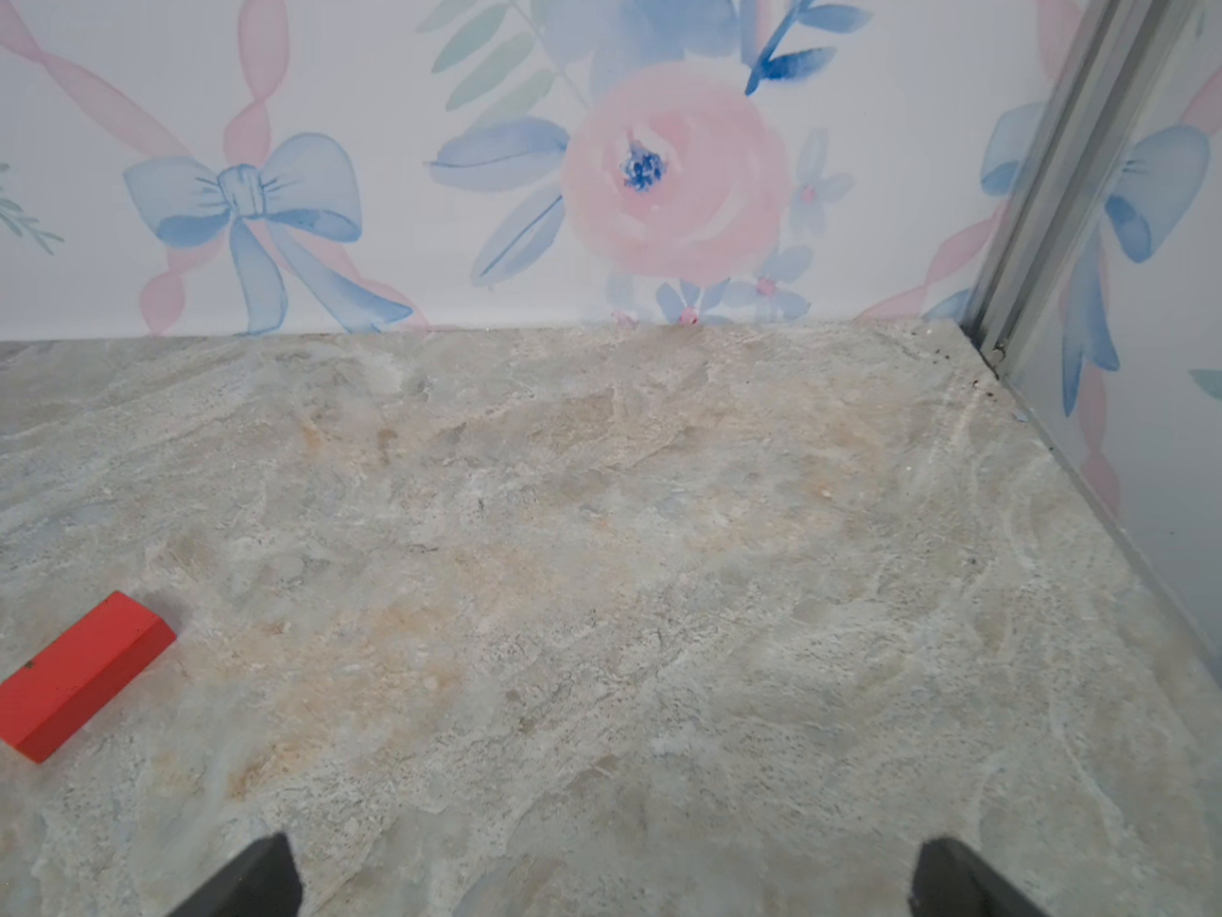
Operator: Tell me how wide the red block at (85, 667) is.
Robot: It measures about 3.2 cm.
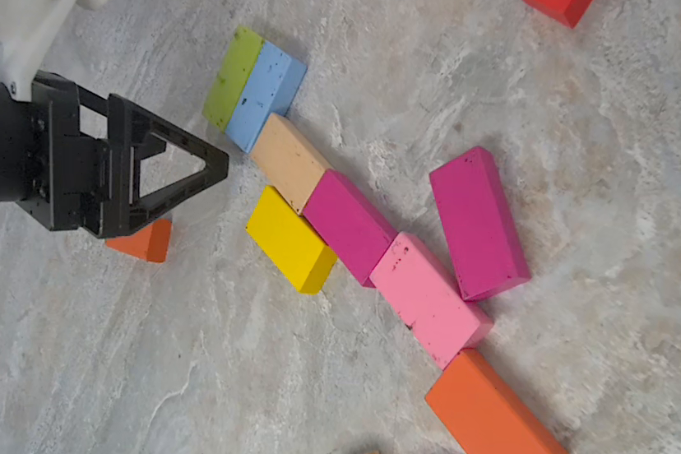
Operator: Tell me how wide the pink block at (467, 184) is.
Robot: It measures about 3.2 cm.
